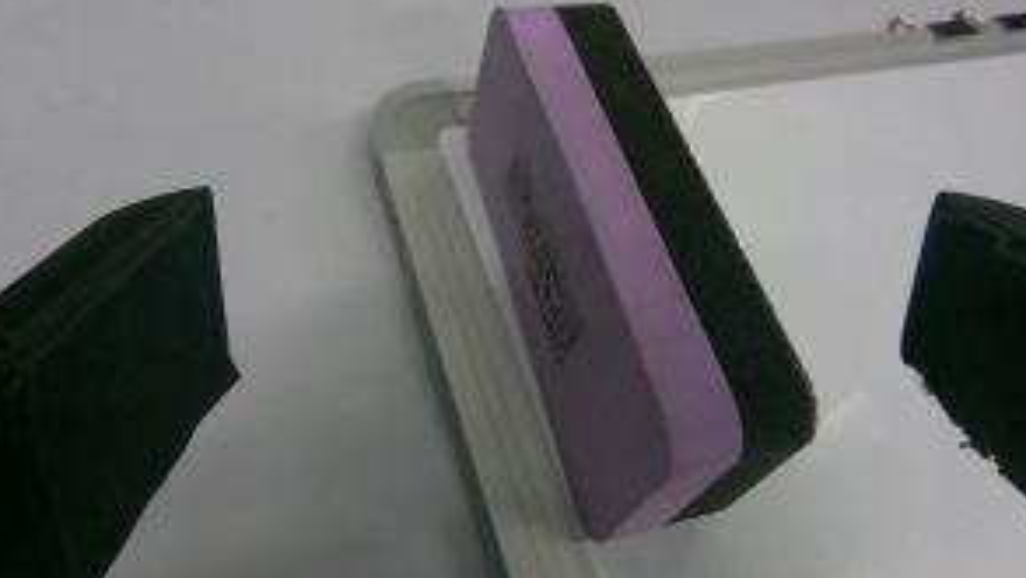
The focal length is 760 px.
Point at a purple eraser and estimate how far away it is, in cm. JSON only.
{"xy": [639, 404], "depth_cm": 12.3}
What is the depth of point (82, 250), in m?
0.076
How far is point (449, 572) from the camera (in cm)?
15.3
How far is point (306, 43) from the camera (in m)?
0.241
